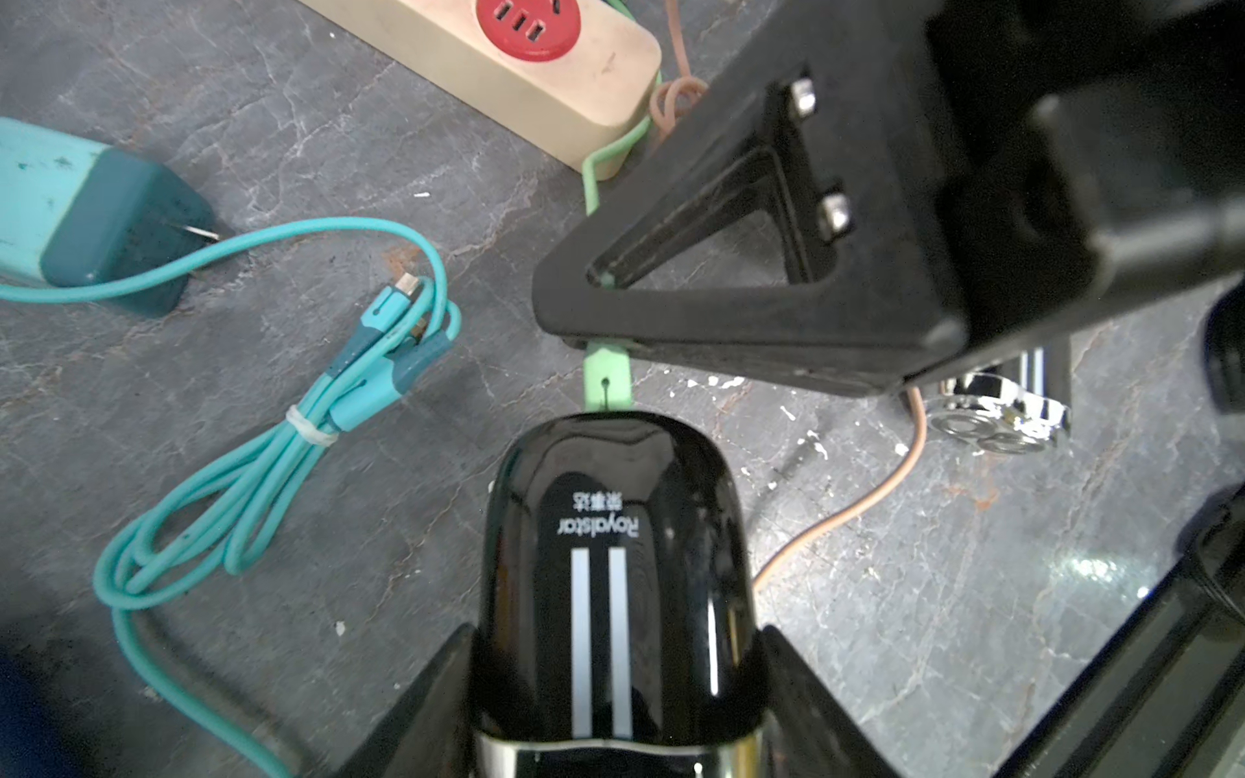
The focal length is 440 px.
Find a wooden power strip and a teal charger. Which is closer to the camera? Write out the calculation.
Wooden power strip: at (568, 98), depth: about 15.5 cm
Teal charger: at (127, 222), depth: about 12.3 cm
Compare the depths: 12.3 < 15.5
Closer: teal charger
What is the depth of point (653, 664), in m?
0.071
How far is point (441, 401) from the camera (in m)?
0.155
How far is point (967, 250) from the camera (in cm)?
6.2
